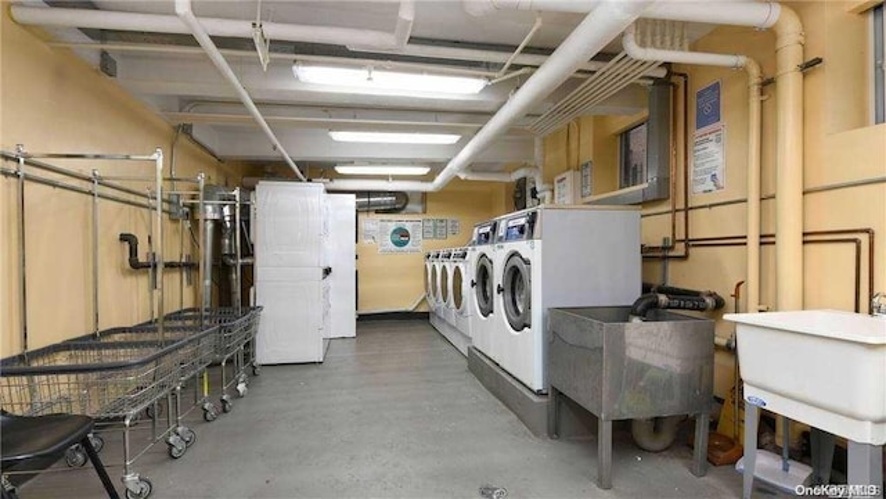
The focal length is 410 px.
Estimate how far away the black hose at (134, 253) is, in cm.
302.5
